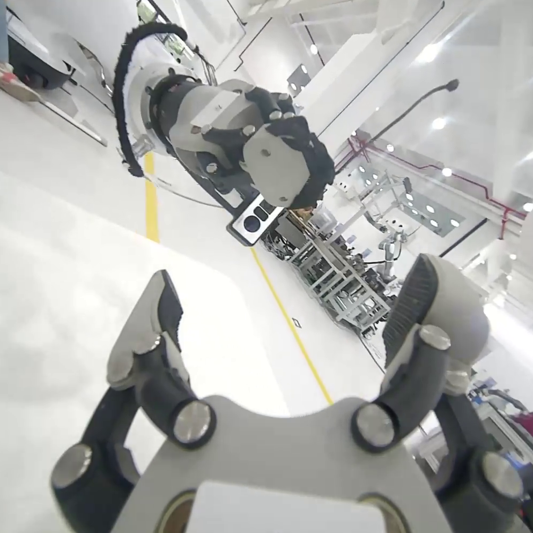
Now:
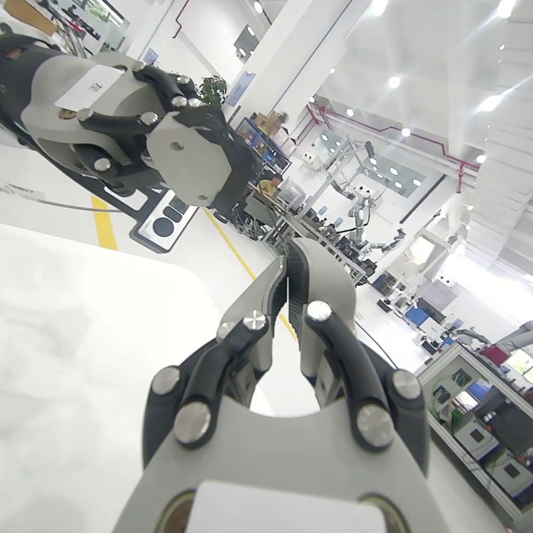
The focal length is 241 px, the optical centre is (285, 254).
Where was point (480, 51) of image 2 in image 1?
out of view
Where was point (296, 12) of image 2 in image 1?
[349, 56]
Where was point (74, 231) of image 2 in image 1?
[126, 229]
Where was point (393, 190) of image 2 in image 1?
[428, 228]
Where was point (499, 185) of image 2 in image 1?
out of view
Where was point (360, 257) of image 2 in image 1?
[385, 292]
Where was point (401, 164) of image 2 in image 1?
[439, 203]
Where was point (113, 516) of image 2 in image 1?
hidden
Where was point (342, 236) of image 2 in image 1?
[370, 267]
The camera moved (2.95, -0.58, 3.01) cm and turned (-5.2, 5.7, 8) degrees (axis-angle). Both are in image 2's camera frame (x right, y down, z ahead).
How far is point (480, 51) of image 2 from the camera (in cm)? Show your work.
Same point in image 1: out of view, so can't triangulate
Estimated depth ≈ 389.2 cm
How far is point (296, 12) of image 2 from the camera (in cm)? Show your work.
Same point in image 1: (349, 56)
Lens distortion: small
Corrected for the turn = (349, 56) rotated by (5.2, -5.7, -8) degrees = (297, 14)
Disparity in y = 14 - 12 = 2 px, too small to triangulate
Estimated depth ≈ 441.8 cm
